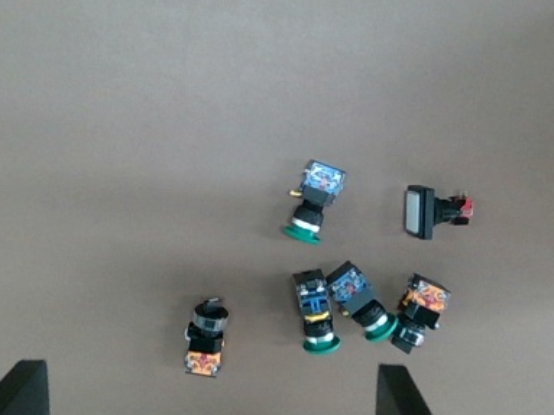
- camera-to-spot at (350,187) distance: 57 centimeters
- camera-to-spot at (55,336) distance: 58 centimeters
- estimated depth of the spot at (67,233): 56 centimeters
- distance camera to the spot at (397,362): 61 centimeters
